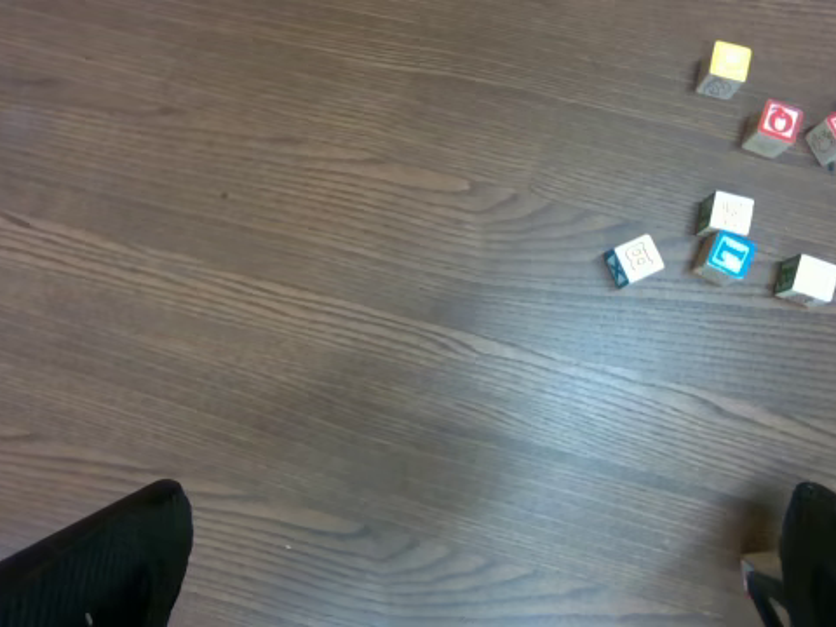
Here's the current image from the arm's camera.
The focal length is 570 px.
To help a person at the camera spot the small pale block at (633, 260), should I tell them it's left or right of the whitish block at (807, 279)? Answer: left
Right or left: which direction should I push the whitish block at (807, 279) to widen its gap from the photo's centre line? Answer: right
